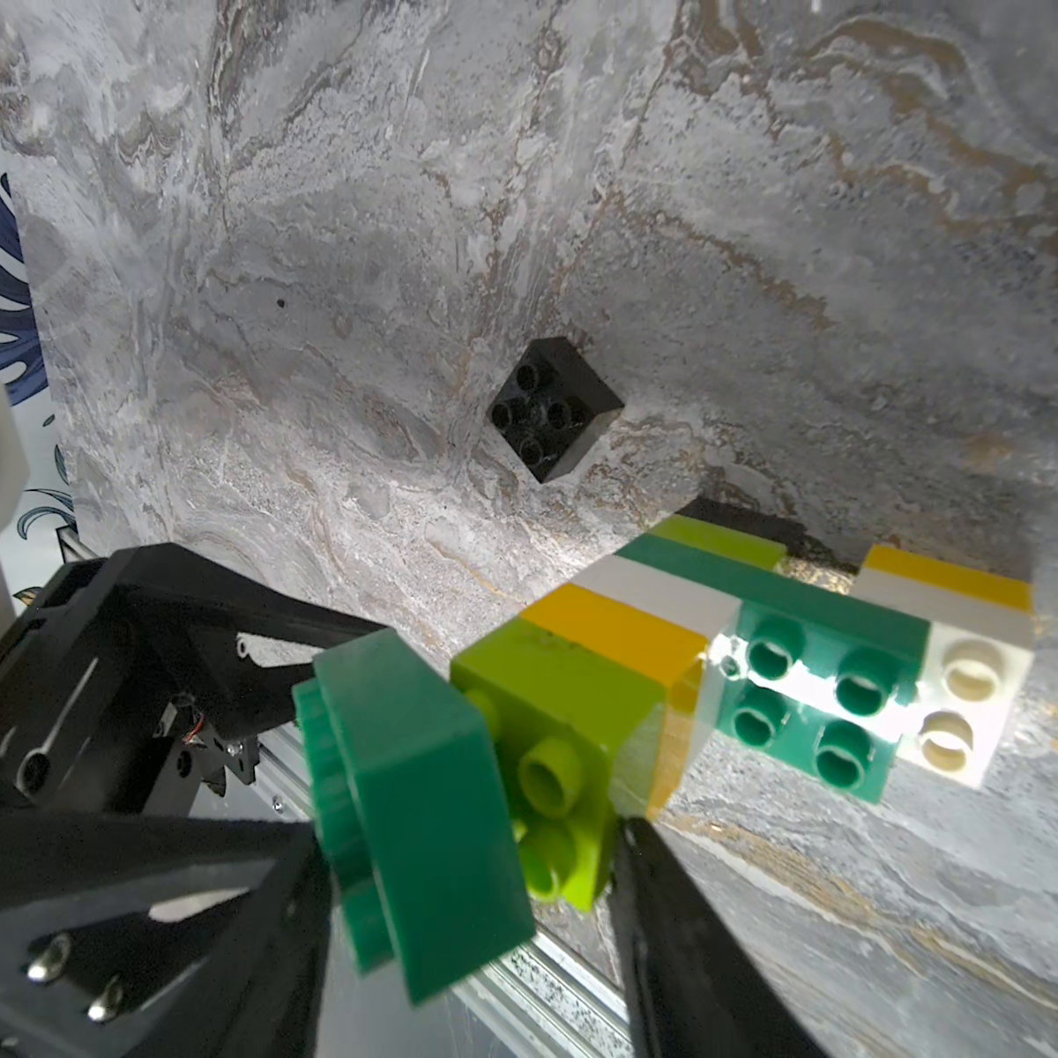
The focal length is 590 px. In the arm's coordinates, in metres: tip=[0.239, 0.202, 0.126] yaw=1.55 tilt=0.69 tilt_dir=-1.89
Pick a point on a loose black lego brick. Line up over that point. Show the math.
Loose black lego brick: at (553, 420)
Going straight down, the gripper lands at: (485, 853)
Offset right in the picture ≈ -0.052 m (measured parallel to the ground, though from here the point appears right of the landing spot)
Offset up in the picture ≈ 0.052 m
Picture right, in the arm's axes = (cos(yaw), sin(yaw)) = (cos(1.55), sin(1.55)) = (0.021, 1.000)
Picture up, in the arm's axes = (-sin(yaw), cos(yaw)) = (-1.000, 0.021)
Move = offset right * picture right + offset up * picture up = -0.052 * (0.021, 1.000) + 0.052 * (-1.000, 0.021) = (-0.053, -0.051) m
New position = tip + move = (0.239, 0.202) + (-0.053, -0.051) = (0.186, 0.151) m
Distance to move = sqrt((-0.053)^2 + (-0.051)^2) = 0.074 m
Lined up before moving (within 0.02 m)? 0.074 >= 0.02, so no
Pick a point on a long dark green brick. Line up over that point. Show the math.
Long dark green brick: at (420, 815)
Going straight down, the gripper lands at: (485, 853)
Offset right in the picture ≈ 0.000 m
Offset up in the picture ≈ 0.017 m
Picture right, in the arm's axes = (cos(yaw), sin(yaw)) = (cos(1.55), sin(1.55)) = (0.021, 1.000)
Picture up, in the arm's axes = (-sin(yaw), cos(yaw)) = (-1.000, 0.021)
Move = offset right * picture right + offset up * picture up = 0.000 * (0.021, 1.000) + 0.017 * (-1.000, 0.021) = (-0.017, 0.000) m
New position = tip + move = (0.239, 0.202) + (-0.017, 0.000) = (0.222, 0.202) m
Distance to move = sqrt((-0.017)^2 + 0.000^2) = 0.017 m
Lined up before moving (within 0.02 m)? 0.017 < 0.02, so yes
